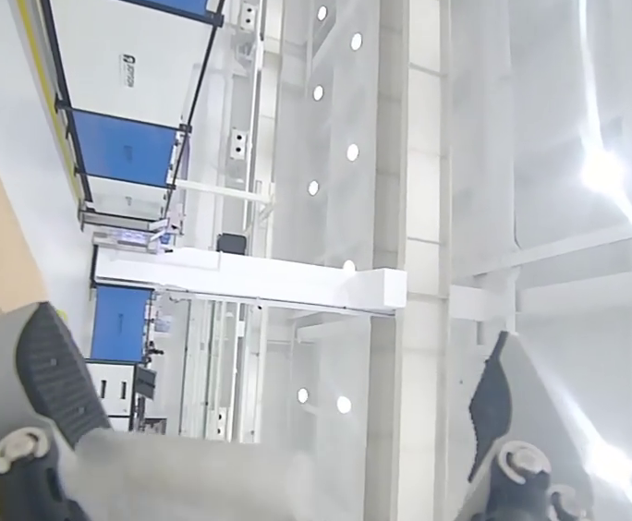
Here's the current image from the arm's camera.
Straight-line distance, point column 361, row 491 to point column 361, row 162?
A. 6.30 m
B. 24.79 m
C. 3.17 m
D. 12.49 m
A
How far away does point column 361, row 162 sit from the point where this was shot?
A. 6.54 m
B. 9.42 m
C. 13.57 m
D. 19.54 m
B
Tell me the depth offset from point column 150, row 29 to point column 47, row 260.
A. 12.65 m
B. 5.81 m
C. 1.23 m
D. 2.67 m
C
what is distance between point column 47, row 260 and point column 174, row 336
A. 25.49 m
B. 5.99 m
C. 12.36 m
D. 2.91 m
B
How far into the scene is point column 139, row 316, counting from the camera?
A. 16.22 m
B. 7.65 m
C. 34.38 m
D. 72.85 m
B
